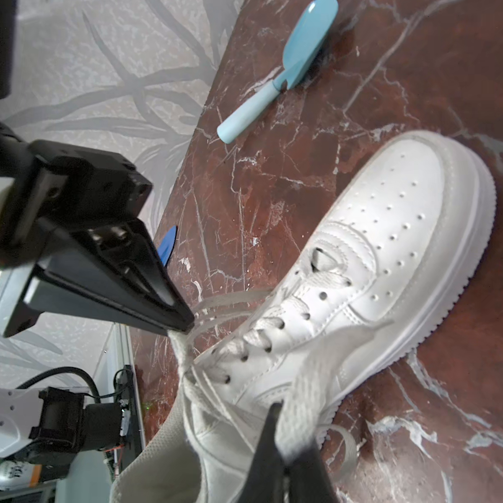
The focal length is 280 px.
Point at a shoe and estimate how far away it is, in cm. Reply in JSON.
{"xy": [373, 285], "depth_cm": 13.2}
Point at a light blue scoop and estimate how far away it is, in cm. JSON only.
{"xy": [308, 34], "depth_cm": 30.9}
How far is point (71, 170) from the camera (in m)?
0.15
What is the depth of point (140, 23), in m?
0.53
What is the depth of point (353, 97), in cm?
25.8
